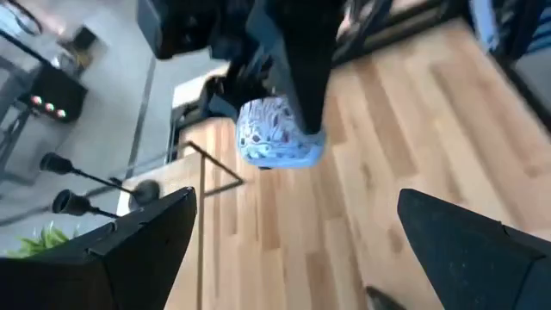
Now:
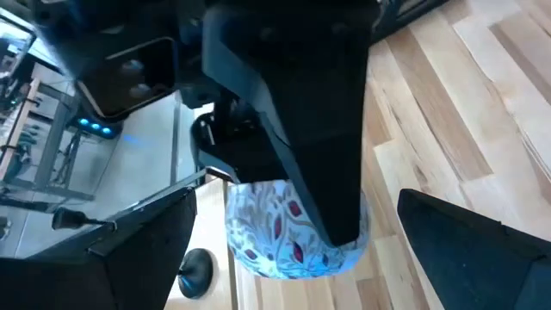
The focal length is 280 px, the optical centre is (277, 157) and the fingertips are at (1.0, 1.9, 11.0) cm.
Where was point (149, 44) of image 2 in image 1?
[205, 11]
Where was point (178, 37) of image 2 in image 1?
[225, 10]
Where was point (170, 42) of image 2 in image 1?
[216, 13]
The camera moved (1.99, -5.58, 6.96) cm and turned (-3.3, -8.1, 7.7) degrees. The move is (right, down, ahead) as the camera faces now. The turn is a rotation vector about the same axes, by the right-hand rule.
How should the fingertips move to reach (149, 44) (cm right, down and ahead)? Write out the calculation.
Same point in image 1: (205, 11)
Lens distortion: small
Corrected for the turn = (205, 11) rotated by (3.3, 8.1, -7.7) degrees = (225, 3)
Parallax in x = 225 - 149 = 76 px
Pixels from centre = 225 - 277 = -52 px
Depth = (focal length · move right - pixels from centre · move ahead) / parallax = (280 · 1.99 - (-52) · 6.96) / 76 = (557.2 - (-361.92)) / 76 = 919.12 / 76 = 12.1 cm
Right of the camera = (x - centre x) · depth / focal length = (149 - 277) · 12.1 / 280 = -5.5 cm
Down from the camera = (y - centre y) · depth / focal length = (44 - 157) · 12.1 / 280 = -4.9 cm
From the fingertips = (right, down, depth) - fingertips = (-5.5, -4.9, 12.1) - (1.0, 1.9, 11.0) = (-6.5, -6.8, 1.1) cm
Would closing now pinch that exact spot? no
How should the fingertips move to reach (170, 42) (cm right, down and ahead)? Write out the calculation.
Same point in image 1: (216, 13)
Lens distortion: small
Corrected for the turn = (216, 13) rotated by (3.3, 8.1, -7.7) degrees = (235, 3)
Parallax in x = 235 - 170 = 65 px
Pixels from centre = 235 - 277 = -42 px
Depth = (focal length · move right - pixels from centre · move ahead) / parallax = (280 · 1.99 - (-42) · 6.96) / 65 = (557.2 - (-292.32)) / 65 = 849.52 / 65 = 13.1 cm
Right of the camera = (x - centre x) · depth / focal length = (170 - 277) · 13.1 / 280 = -5.0 cm
Down from the camera = (y - centre y) · depth / focal length = (42 - 157) · 13.1 / 280 = -5.4 cm
From the fingertips = (right, down, depth) - fingertips = (-5.0, -5.4, 13.1) - (1.0, 1.9, 11.0) = (-6.0, -7.3, 2.1) cm
Would closing now pinch that exact spot? no
